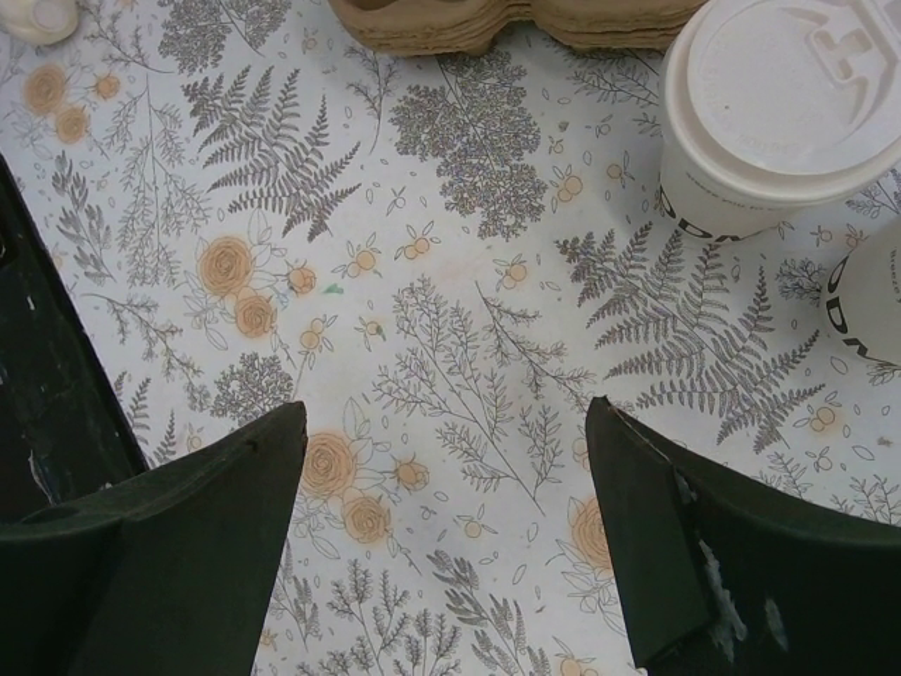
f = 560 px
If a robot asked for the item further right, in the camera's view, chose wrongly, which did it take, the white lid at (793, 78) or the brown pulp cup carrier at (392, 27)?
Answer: The brown pulp cup carrier
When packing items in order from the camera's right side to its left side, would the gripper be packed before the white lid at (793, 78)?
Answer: No
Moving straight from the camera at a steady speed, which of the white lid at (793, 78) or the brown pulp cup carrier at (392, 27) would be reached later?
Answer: The brown pulp cup carrier
